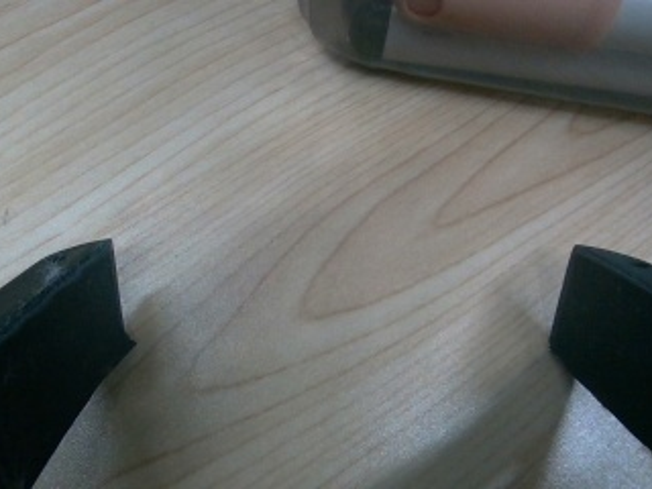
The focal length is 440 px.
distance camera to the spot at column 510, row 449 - 0.092 metres
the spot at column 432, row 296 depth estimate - 0.105 metres
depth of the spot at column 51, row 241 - 0.104 metres
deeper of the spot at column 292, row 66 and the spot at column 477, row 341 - the spot at column 292, row 66
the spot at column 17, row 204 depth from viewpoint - 0.107 metres
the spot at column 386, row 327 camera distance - 0.101 metres
